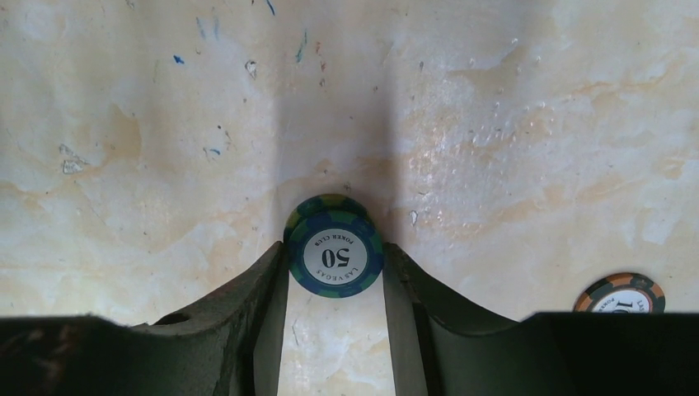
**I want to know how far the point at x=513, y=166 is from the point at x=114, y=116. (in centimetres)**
15.5

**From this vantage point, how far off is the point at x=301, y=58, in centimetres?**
12.6

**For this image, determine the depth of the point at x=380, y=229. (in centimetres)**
15.1

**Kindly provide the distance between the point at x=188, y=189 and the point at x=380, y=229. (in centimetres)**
8.0

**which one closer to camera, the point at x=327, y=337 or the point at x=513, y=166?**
point at x=513, y=166

